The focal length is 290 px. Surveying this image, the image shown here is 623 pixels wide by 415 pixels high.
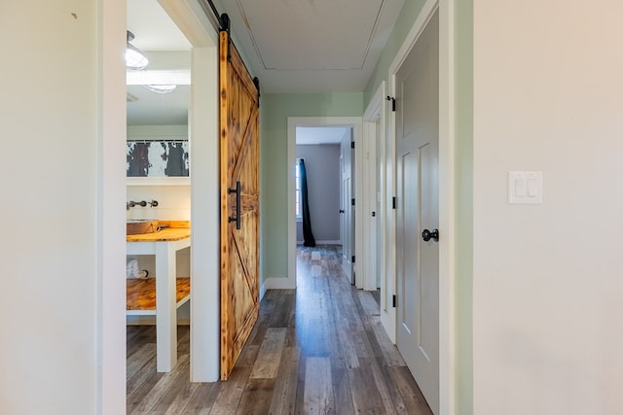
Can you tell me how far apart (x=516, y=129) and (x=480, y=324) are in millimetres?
740

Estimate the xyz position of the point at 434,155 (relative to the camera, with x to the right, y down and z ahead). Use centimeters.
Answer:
(62, -26, 146)

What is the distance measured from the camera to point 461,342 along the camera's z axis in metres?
1.21

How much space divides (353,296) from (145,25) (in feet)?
10.2

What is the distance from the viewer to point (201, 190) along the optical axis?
1.76m

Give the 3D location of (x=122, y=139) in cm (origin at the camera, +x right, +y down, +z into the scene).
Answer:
(-58, -21, 89)

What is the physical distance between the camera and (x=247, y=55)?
106 inches

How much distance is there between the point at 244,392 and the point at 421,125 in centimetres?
183

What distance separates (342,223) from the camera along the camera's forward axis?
529cm

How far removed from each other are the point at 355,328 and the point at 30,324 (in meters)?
2.26

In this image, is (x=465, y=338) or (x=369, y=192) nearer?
(x=465, y=338)

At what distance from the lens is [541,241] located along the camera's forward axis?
3.53 feet

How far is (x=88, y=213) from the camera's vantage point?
0.79m

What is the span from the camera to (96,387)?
814mm

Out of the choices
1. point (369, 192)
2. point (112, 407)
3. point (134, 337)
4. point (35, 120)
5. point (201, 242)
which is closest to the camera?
point (35, 120)

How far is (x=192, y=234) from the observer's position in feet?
5.75

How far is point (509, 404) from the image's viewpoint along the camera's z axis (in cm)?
109

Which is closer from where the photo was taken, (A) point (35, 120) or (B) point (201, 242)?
(A) point (35, 120)

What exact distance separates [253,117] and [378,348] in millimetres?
2180

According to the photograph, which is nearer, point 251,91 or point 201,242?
point 201,242

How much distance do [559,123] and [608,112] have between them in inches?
7.0

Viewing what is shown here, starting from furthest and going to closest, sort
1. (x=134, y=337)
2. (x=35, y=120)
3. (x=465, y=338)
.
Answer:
1. (x=134, y=337)
2. (x=465, y=338)
3. (x=35, y=120)

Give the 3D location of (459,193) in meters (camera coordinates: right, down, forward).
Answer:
(0.62, -0.06, 1.21)
